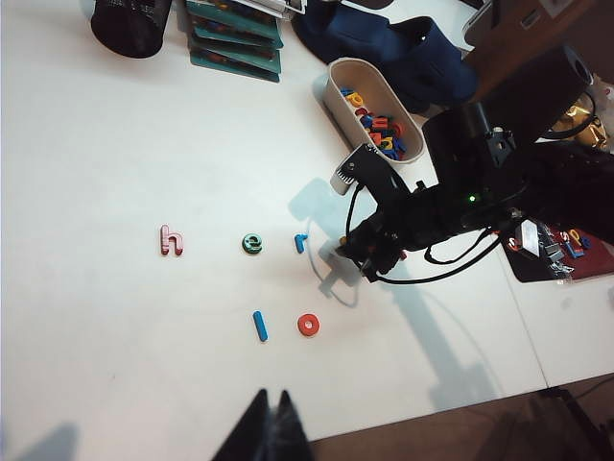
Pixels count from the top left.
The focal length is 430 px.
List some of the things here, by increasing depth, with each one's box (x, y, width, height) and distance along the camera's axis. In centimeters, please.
1. black mesh cup: [91, 0, 80, 58]; 52.4 cm
2. green card pack: [193, 16, 90, 33]; 58.1 cm
3. green card pack: [190, 49, 90, 34]; 60.0 cm
4. dark blue cloth: [293, 0, 185, 112]; 68.7 cm
5. beige plastic bin: [323, 58, 101, 108]; 69.1 cm

